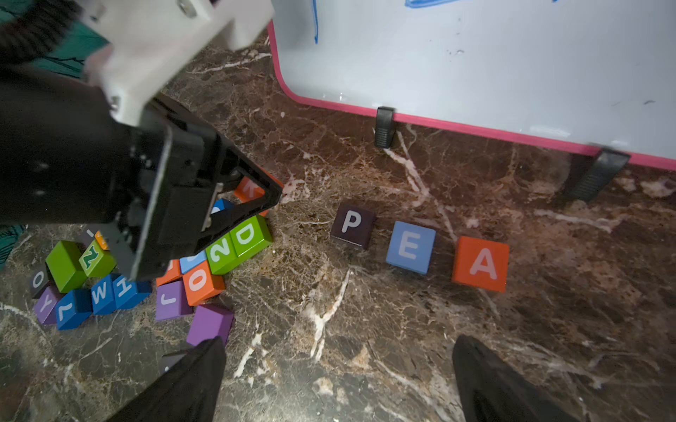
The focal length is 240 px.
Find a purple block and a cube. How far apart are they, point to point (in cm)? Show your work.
Purple block: pixel (212, 321), depth ~ 20.4 cm
Cube: pixel (67, 271), depth ~ 27.6 cm
Difference in the image plane ~ 20.8 cm
Depth difference = 27.6 - 20.4 = 7.2 cm
Total distance = sqrt(difference in the image plane**2 + depth difference**2) = sqrt(20.8**2 + 7.2**2) = 22.0 cm
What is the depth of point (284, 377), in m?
0.19
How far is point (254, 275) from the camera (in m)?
0.22
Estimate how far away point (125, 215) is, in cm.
10.5
